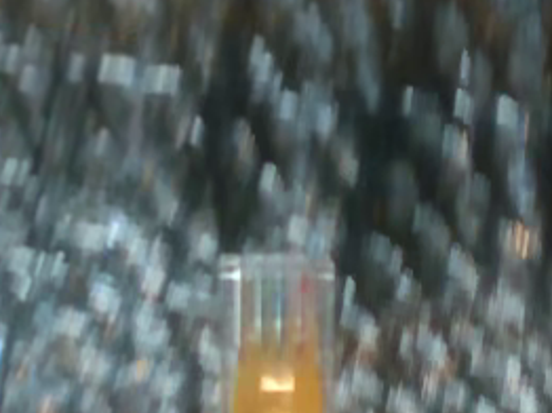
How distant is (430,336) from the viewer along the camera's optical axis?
20.4 cm

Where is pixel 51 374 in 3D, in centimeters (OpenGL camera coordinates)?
(-3.6, -2.7, -20.3)

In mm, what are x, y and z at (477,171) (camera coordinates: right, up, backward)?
(30, 5, -194)

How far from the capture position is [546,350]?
206 mm

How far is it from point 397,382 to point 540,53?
5.7 centimetres

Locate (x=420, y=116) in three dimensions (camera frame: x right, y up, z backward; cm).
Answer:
(2.1, 1.3, -19.0)

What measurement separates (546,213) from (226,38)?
0.184 ft

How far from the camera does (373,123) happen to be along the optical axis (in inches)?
7.48

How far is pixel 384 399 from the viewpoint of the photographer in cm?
20.8

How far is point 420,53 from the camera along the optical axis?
18.6cm

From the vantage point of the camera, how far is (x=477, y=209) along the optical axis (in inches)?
7.71

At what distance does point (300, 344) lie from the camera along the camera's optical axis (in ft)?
0.42

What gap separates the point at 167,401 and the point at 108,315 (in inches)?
0.71

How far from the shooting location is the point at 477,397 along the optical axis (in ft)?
0.68

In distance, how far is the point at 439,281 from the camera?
200mm
